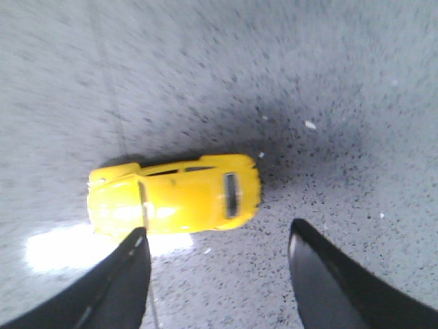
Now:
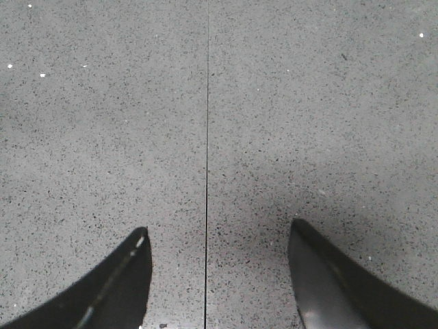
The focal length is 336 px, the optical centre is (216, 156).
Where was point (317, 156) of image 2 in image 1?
[302, 64]
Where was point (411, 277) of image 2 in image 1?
[437, 231]
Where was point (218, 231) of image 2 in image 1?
hidden
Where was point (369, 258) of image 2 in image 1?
[382, 214]
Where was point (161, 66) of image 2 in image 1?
out of view
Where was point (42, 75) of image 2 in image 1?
out of view
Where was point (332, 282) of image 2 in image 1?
on the gripper
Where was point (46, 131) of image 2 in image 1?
out of view
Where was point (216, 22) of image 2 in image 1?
out of view
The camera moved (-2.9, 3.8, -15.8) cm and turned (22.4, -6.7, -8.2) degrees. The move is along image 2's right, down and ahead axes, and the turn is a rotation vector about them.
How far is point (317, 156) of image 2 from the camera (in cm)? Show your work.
Match in image 1: (302, 64)
Lens distortion: small
Corrected for the turn = (302, 64) rotated by (-22.4, 6.7, 8.2) degrees = (346, 213)
Disparity in y = 213 - 156 = 57 px
Pixels from centre = 213 - 156 = 57 px
Depth = (focal length * move down - pixels from centre * move ahead) / disparity = (336 * 3.8 - 57 * (-15.8)) / 57 = (1276.8 - (-900.6)) / 57 = 2177.4 / 57 = 38.2 cm
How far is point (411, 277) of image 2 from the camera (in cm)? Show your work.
Match in image 1: (437, 231)
Lens distortion: small
Corrected for the turn = (437, 231) rotated by (-22.4, 6.7, 8.2) degrees = (531, 458)
Disparity in y = 458 - 277 = 181 px
Pixels from centre = 458 - 156 = 302 px
Depth = (focal length * move down - pixels from centre * move ahead) / disparity = (336 * 3.8 - 302 * (-15.8)) / 181 = (1276.8 - (-4771.6)) / 181 = 6048.4 / 181 = 33.4 cm
